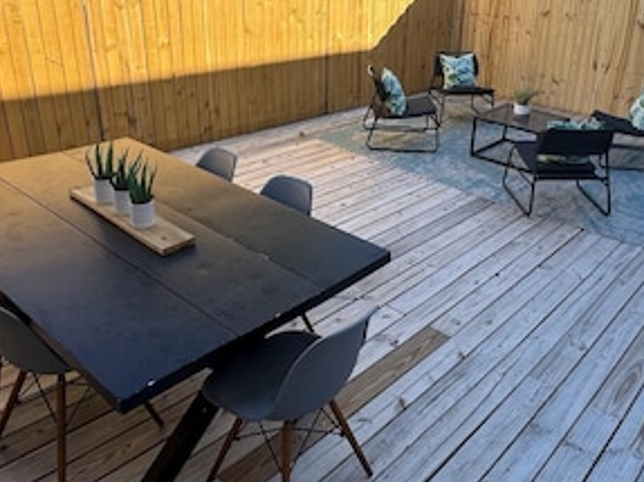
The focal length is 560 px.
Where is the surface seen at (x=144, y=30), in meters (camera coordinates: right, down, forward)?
(-1.40, -1.74, 4.71)

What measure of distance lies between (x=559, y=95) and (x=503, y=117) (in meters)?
2.25

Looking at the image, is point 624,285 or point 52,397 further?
point 624,285

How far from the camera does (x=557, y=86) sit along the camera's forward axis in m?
6.71

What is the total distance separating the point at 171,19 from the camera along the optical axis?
15.8 ft

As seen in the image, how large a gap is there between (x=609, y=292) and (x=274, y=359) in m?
2.14

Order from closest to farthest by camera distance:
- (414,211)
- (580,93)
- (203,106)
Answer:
(414,211)
(203,106)
(580,93)

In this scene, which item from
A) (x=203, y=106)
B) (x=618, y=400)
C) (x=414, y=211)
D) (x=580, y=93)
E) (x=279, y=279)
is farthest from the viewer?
(x=580, y=93)

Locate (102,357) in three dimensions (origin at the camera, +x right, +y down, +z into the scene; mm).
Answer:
(-588, 309, 1708)

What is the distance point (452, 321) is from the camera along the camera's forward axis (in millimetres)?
2994

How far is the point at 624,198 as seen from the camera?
4.35 metres

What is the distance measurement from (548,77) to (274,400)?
635cm

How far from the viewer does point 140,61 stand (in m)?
4.77

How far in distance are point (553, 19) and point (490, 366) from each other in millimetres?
5481

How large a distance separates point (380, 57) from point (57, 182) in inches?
184

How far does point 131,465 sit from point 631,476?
189cm

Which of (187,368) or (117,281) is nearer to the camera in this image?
(187,368)

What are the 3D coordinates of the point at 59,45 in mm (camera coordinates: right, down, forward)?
(-1874, -1458, 4348)

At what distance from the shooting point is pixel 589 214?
412 centimetres

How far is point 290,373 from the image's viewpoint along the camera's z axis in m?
1.69

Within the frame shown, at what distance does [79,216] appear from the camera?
251cm

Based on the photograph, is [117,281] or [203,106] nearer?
[117,281]

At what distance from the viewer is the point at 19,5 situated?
4081 mm
